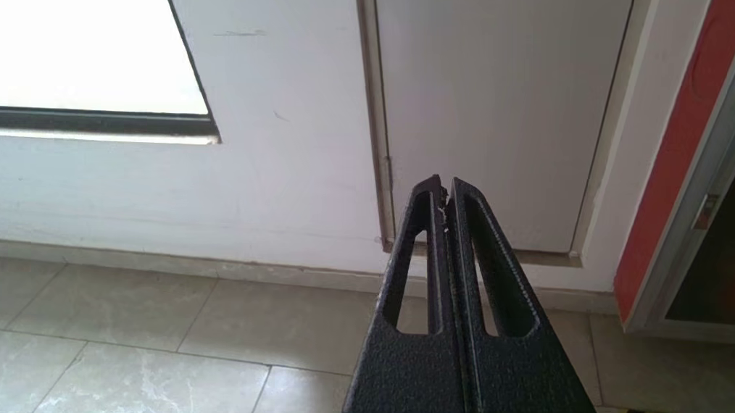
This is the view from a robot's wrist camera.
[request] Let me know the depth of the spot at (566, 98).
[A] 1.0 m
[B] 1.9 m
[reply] [A] 1.0 m
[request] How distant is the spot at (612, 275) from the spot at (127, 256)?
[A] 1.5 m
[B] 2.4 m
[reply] [A] 1.5 m
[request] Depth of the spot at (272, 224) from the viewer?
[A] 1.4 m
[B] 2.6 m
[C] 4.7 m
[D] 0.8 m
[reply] [A] 1.4 m
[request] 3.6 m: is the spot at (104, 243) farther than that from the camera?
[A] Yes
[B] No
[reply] [B] No
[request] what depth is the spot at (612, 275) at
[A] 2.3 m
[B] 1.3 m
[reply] [B] 1.3 m
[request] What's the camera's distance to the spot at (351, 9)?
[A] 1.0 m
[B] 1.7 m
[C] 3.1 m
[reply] [A] 1.0 m
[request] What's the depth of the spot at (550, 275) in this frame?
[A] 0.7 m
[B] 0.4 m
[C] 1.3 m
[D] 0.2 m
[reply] [C] 1.3 m
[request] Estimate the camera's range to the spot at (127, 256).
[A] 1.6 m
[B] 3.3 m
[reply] [A] 1.6 m
